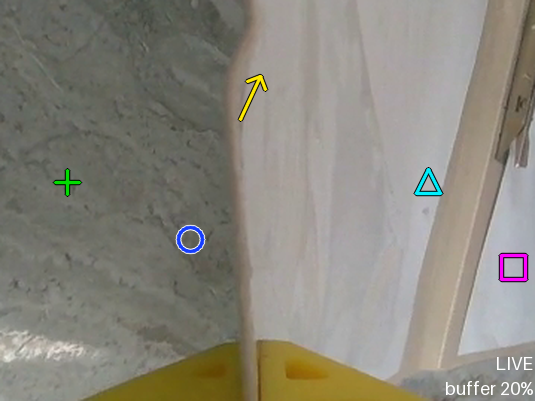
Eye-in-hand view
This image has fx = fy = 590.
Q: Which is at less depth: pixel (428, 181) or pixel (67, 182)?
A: Pixel (67, 182).
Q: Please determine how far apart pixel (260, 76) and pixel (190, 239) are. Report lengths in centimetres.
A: 5.2 cm.
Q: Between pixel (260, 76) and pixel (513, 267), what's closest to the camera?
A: Pixel (260, 76).
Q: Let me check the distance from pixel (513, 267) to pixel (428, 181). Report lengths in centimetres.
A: 11.6 cm.
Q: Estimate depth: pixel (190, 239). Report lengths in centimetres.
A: 17.2 cm.
